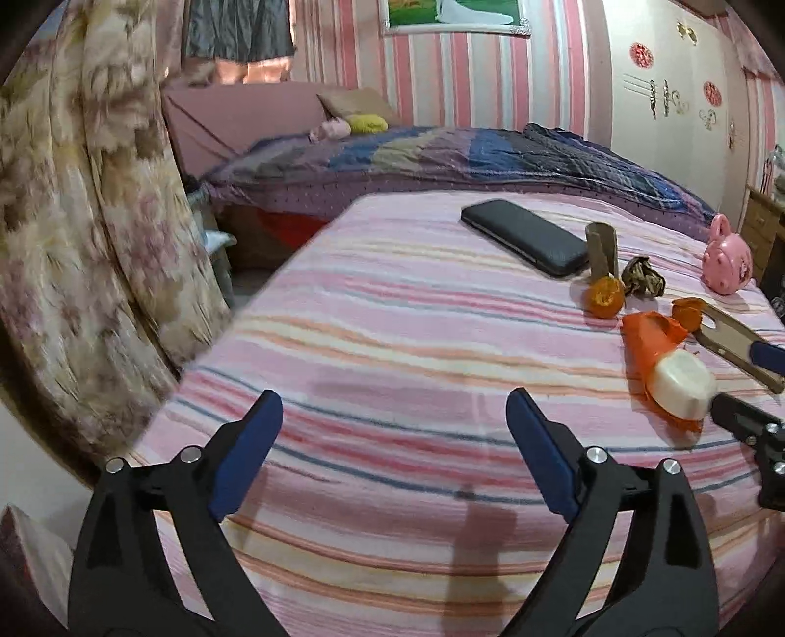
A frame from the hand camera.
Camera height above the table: 14 cm
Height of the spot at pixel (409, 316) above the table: 0 cm
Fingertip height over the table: 3 cm
